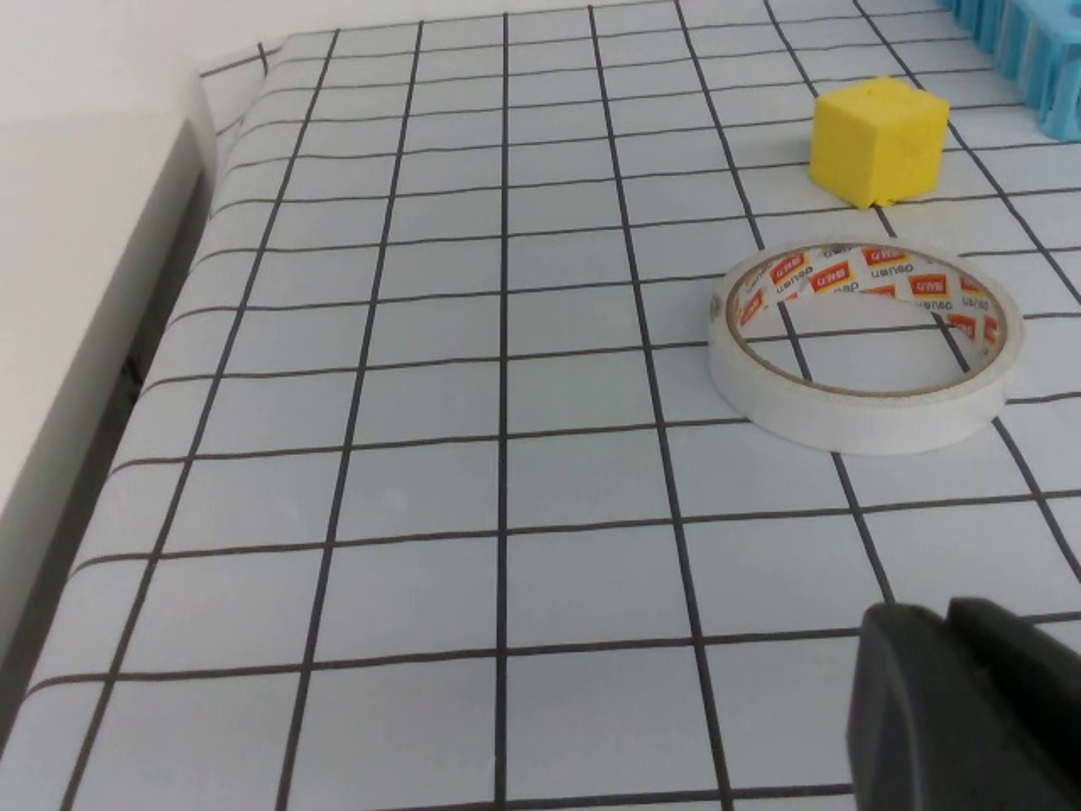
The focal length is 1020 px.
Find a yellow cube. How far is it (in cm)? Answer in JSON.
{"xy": [877, 139], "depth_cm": 40.7}
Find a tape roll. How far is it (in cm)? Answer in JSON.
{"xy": [865, 353], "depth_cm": 35.5}
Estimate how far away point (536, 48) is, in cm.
60.4
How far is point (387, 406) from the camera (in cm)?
35.2
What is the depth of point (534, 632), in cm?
27.3
